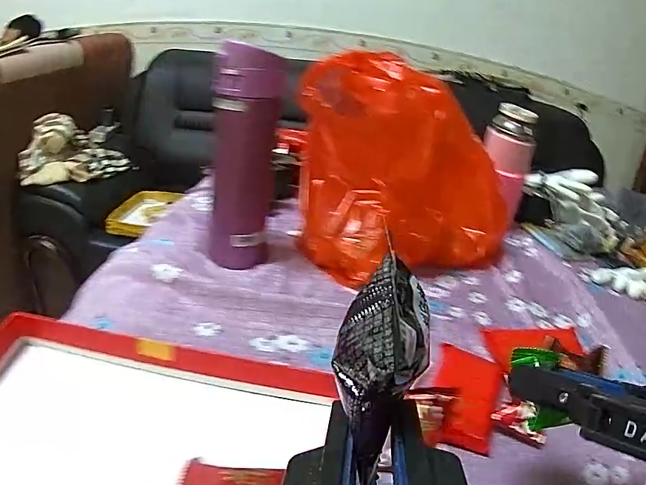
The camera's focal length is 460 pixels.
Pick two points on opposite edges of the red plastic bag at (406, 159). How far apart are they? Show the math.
Physical size: about 21.9 cm
Opposite edges: (300, 178), (483, 147)
Size in pixels = sqrt((483 - 300)^2 + (178 - 147)^2) = 186 px
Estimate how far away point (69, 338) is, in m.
0.282
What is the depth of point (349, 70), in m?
0.415
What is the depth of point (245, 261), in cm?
44.8
